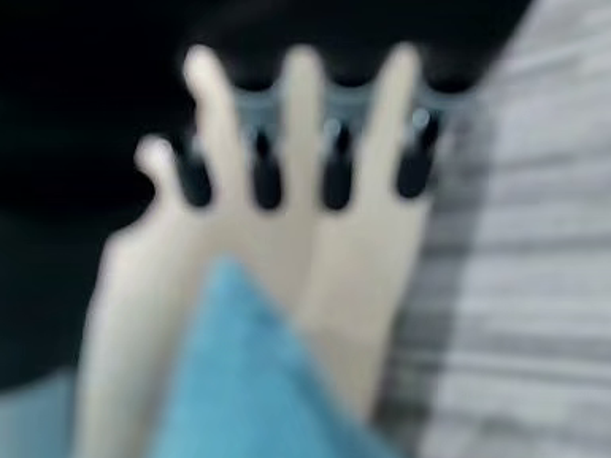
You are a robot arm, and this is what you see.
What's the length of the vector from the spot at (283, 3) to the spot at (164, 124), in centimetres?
4.4 centimetres

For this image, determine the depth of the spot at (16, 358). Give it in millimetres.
164 millimetres

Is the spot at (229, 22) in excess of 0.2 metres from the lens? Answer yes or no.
No

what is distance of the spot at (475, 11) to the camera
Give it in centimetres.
8.7 centimetres

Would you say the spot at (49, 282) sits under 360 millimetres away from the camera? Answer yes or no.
Yes

